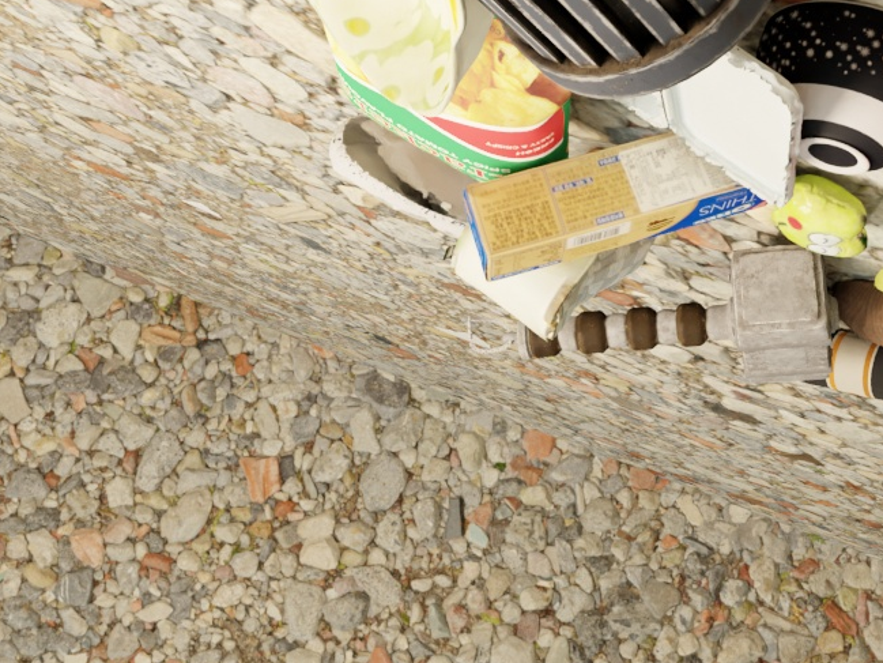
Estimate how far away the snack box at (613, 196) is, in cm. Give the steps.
Edges: (483, 270), (757, 195)
Actual span ~ 19.0 cm
Span in the image = sqrt((757 - 483)**2 + (270 - 195)**2) = 284 px
Focal length ~ 1250 px
Depth = focal length * actual span / span in the image = 1250 * 19.0 / 284 = 83.6 cm
